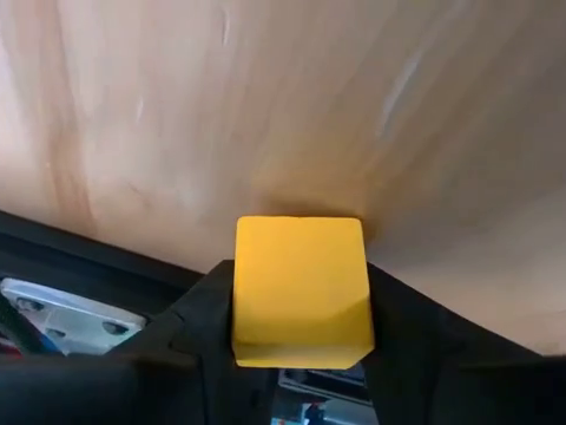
Determine whether the yellow cube seen at (298, 278) is positioned at a distance of less than 0.19 m from the camera. Answer: Yes
Range to the spot at pixel (361, 293) (m)? Leave out the unit. Answer: 0.082
Find the distance between the spot at pixel (214, 272) and the camera. Report lengths in m. Leave out the unit. Answer: 0.095
the depth at the spot at pixel (212, 71) (m)? Leave out the unit. Answer: 0.063
How far does the spot at pixel (355, 287) lie from the point of view of this shot (m)? Leave out the unit. Answer: 0.083
Camera distance of the spot at pixel (225, 273) (m)? Leave out the unit. Answer: 0.094
What distance separates the spot at pixel (375, 334) from the camera (m)? Leave out the unit. Answer: 0.082
